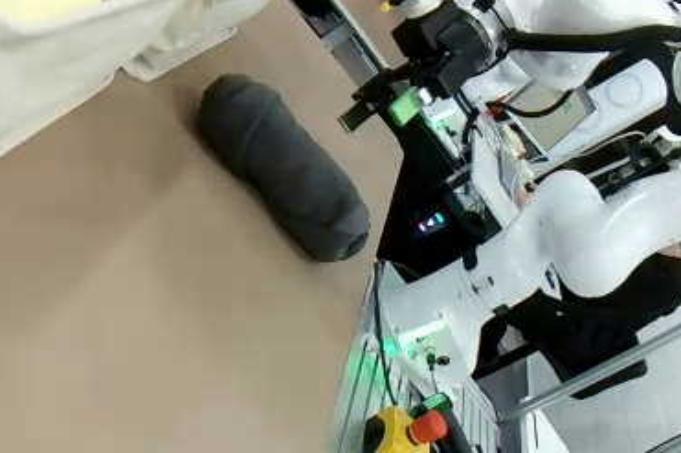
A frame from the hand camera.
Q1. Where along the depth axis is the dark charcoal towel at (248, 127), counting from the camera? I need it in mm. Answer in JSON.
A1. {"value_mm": 582}

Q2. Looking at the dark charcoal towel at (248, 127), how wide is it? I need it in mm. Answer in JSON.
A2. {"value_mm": 69}

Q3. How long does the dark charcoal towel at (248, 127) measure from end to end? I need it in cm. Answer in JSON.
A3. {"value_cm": 21.3}

